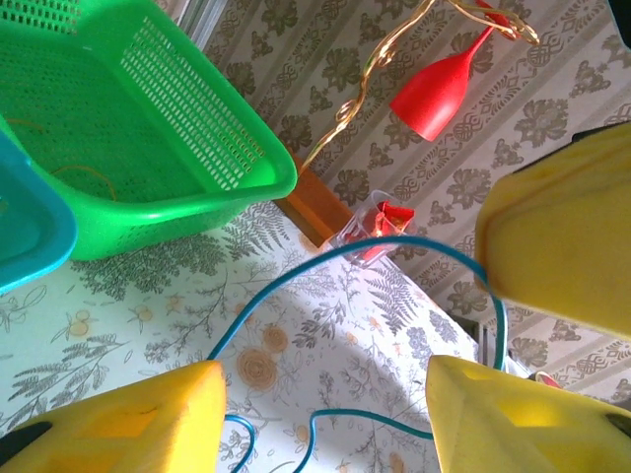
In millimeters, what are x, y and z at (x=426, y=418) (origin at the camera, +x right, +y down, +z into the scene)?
(120, 202, 425)

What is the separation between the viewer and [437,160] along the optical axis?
61.2 cm

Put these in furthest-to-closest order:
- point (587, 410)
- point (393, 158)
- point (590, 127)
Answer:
1. point (393, 158)
2. point (590, 127)
3. point (587, 410)

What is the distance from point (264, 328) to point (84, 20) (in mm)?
434

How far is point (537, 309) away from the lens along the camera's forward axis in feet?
0.220

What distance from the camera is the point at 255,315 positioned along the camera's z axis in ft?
1.227

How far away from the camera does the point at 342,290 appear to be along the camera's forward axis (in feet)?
1.609

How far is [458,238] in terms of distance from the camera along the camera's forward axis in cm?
64.2

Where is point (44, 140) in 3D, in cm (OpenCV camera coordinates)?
(-25.4, -9.0, 35.2)

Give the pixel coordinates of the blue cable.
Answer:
(396,240)

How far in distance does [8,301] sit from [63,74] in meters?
0.299

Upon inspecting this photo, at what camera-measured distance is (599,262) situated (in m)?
0.061

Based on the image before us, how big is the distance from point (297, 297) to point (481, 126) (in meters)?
0.383

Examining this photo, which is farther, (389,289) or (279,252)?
(389,289)

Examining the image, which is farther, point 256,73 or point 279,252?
point 256,73

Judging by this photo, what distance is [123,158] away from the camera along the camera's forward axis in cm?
40.1

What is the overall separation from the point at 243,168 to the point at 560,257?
1.319 ft

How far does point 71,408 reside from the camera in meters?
0.070
